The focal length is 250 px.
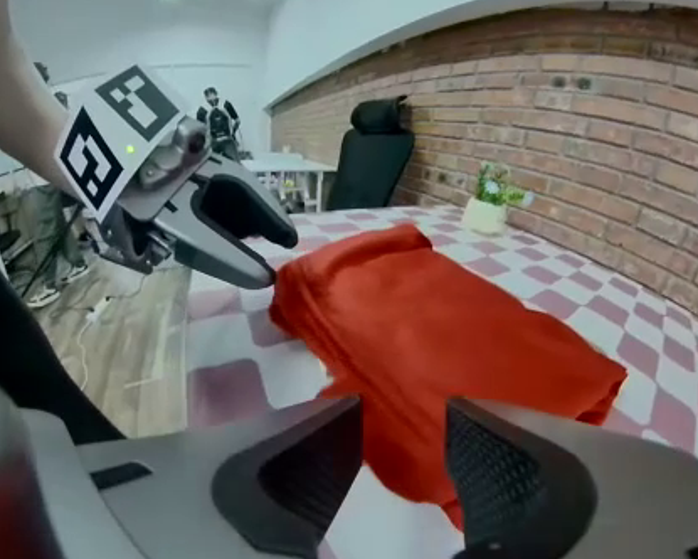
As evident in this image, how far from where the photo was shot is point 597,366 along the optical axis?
6.53 inches

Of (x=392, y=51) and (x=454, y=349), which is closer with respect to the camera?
(x=454, y=349)

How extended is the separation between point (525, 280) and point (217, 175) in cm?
46.1

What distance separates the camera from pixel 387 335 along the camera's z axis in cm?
22.8

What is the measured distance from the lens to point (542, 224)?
57.6cm

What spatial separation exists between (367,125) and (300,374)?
1169 millimetres

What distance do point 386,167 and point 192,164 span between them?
3.051ft

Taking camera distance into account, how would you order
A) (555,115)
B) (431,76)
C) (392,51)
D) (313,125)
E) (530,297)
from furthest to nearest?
(313,125) → (392,51) → (431,76) → (555,115) → (530,297)

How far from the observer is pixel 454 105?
755mm

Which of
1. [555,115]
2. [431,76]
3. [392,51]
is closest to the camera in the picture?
[555,115]

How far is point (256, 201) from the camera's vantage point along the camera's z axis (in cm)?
23.4

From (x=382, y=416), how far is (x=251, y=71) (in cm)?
471.0

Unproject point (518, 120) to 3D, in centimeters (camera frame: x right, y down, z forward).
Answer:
(48.1, -48.1, 56.1)

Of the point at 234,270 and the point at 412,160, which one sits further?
the point at 412,160

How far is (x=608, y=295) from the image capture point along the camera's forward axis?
12.66 inches

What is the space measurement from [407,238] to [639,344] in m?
0.385

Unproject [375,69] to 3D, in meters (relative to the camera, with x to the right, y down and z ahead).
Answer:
(0.092, -1.125, 1.128)

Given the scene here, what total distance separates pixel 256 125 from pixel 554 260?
14.588 ft

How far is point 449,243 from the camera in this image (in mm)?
508

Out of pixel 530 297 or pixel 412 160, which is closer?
pixel 530 297

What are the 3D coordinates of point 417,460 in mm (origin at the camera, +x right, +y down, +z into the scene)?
(41, 123, 146)

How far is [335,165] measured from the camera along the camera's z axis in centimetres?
175.6

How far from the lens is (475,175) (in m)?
0.756
